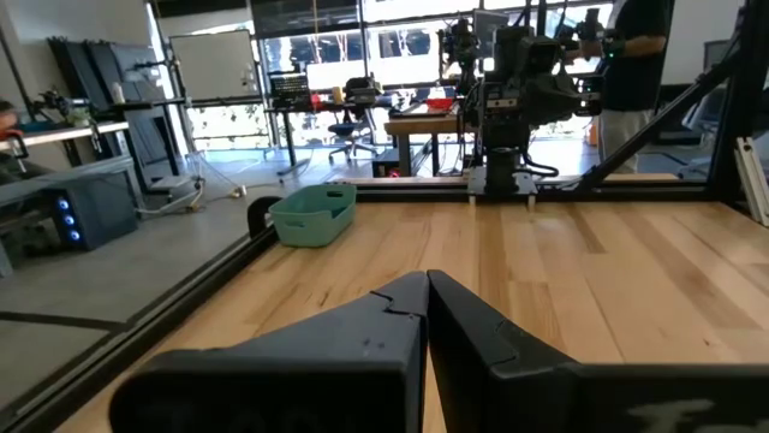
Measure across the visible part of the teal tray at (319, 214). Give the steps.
Real span ≈ 13.7 cm
Edges: (272, 216), (353, 216)
Apparent span = 353 − 272 = 81 px
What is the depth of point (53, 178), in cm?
284.5
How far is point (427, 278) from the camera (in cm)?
10.0
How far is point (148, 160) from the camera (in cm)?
397.6
